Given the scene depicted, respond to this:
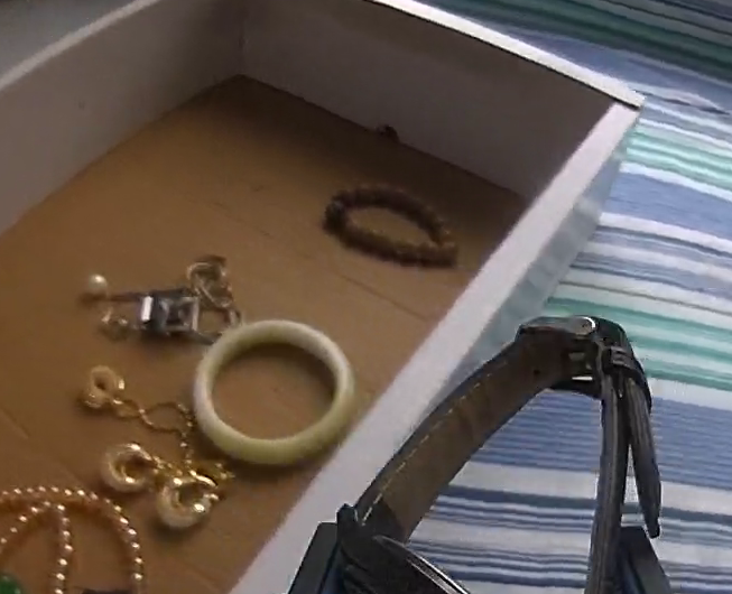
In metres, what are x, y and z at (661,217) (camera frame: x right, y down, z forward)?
(0.206, -0.059, 0.455)

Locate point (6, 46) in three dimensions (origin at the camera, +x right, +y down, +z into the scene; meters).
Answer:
(-0.357, -0.247, 0.580)

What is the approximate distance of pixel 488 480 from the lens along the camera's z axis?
0.32m

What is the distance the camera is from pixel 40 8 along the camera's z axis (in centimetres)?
63.1

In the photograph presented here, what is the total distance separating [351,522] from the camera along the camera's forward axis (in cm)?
10.6

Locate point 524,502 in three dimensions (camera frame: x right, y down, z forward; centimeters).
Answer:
(7.3, 9.6, 30.8)

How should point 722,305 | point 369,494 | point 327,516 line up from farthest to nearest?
point 722,305, point 327,516, point 369,494

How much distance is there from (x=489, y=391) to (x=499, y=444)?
0.723 ft

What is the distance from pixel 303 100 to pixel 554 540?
363 millimetres

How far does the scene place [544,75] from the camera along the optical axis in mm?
384

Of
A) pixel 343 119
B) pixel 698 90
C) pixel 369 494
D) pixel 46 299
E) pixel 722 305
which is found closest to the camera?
pixel 369 494

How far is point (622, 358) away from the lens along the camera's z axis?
121mm

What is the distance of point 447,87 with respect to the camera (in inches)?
16.99

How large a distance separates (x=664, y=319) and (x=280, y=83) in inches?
12.91

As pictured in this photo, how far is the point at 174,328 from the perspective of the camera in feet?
1.15

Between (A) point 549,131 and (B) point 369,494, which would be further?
(A) point 549,131

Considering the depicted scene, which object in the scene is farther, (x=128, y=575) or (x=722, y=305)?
(x=722, y=305)

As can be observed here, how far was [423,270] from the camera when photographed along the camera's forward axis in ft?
1.31

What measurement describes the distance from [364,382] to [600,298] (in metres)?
0.16

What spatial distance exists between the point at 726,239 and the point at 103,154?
0.44 m

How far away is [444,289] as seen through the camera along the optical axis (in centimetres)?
38.9

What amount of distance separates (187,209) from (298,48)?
150mm

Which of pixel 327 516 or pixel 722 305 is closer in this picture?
pixel 327 516
